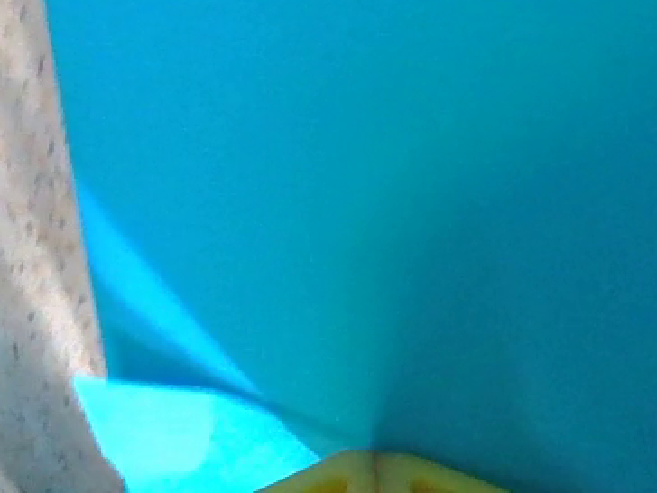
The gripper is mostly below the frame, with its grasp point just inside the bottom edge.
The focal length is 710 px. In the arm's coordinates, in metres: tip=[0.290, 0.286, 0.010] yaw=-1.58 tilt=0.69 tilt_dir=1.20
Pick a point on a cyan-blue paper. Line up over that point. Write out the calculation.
Cyan-blue paper: pixel (446, 74)
Where the gripper would land: (384, 486)
Offset right in the picture ≈ 0.011 m
Offset up in the picture ≈ 0.054 m
Picture right, in the arm's axes = (cos(yaw), sin(yaw)) = (cos(-1.58), sin(-1.58)) = (-0.009, -1.000)
Picture up, in the arm's axes = (-sin(yaw), cos(yaw)) = (1.000, -0.009)
Move = offset right × picture right + offset up × picture up = 0.011 × (-0.009, -1.000) + 0.054 × (1.000, -0.009) = (0.054, -0.011) m
New position = tip + move = (0.290, 0.286) + (0.054, -0.011) = (0.344, 0.275) m
Distance to move = √(0.054² + (-0.011)²) = 0.055 m
Lined up already (within 0.02 m)? 0.055 ≥ 0.02, so no
